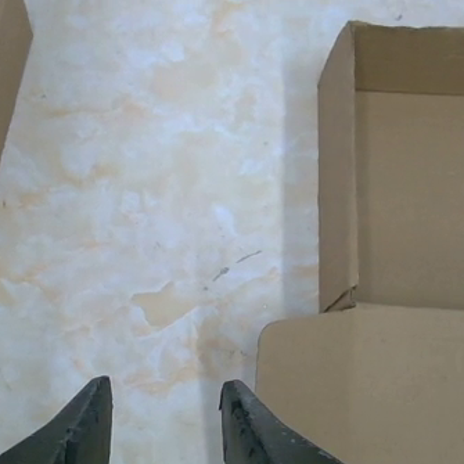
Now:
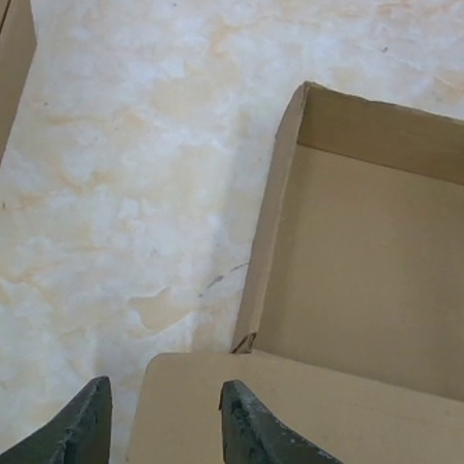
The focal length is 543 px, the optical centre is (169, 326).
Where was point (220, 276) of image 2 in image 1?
[226, 268]
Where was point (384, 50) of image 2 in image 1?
[398, 18]
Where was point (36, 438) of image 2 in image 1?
on the gripper
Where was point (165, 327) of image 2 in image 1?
[170, 323]
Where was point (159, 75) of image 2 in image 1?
[159, 60]
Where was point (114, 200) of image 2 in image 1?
[115, 193]
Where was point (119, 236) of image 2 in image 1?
[121, 230]
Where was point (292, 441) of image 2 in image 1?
on the gripper
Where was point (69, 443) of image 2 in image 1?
on the gripper
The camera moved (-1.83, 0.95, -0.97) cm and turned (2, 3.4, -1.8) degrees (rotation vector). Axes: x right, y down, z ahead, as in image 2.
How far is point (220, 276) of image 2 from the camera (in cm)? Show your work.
Match in image 1: (226, 268)
Lens distortion: small
Corrected for the turn = (226, 268) rotated by (-2, -3.4, 1.8) degrees = (195, 289)
Disparity in x = 195 - 220 = -25 px
Pixels from centre = 195 - 169 = 26 px
Depth = (focal length · move right - pixels from centre · move ahead) / disparity = (543 · (-1.83) - 26 · (-0.97)) / (-25) = (-993.69 - (-25.22)) / (-25) = -968.47 / (-25) = 38.7 cm
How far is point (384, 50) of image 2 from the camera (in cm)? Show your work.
Match in image 1: (398, 18)
Lens distortion: small
Corrected for the turn = (398, 18) rotated by (-2, -3.4, 1.8) degrees = (366, 56)
Disparity in x = 366 - 384 = -18 px
Pixels from centre = 366 - 169 = 197 px
Depth = (focal length · move right - pixels from centre · move ahead) / disparity = (543 · (-1.83) - 197 · (-0.97)) / (-18) = (-993.69 - (-191.09)) / (-18) = -802.6 / (-18) = 44.6 cm
